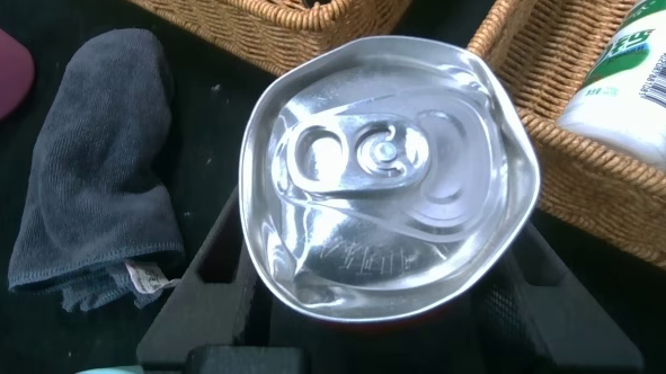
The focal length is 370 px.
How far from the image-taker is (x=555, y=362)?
7.5 centimetres

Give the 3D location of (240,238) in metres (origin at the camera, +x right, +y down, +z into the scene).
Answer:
(-0.026, 0.015, 0.105)

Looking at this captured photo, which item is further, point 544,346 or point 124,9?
point 124,9

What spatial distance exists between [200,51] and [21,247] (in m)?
0.168

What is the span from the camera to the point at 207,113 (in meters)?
0.253

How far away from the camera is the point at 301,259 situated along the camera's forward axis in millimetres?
87

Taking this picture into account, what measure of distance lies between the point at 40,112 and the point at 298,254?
29.7 cm

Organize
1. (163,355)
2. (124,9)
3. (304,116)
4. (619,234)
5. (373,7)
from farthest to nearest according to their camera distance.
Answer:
(124,9), (373,7), (619,234), (304,116), (163,355)

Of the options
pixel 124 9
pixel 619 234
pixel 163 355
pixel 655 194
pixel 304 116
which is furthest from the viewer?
pixel 124 9

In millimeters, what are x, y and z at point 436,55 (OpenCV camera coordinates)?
(28, -35, 98)

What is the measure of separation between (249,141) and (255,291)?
38 millimetres

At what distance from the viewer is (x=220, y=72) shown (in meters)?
0.262

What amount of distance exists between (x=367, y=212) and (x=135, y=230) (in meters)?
0.159

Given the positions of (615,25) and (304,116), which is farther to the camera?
(615,25)

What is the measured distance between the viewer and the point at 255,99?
0.250 meters

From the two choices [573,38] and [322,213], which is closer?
[322,213]

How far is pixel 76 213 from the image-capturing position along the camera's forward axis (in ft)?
0.638

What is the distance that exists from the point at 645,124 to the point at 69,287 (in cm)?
29.9

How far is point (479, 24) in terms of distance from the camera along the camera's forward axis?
0.783 ft

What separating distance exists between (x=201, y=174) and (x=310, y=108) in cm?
16.1

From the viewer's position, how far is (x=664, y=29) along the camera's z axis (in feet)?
0.527

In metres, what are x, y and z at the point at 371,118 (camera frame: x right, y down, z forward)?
(0.010, -0.017, 0.093)

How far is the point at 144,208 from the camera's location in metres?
0.207
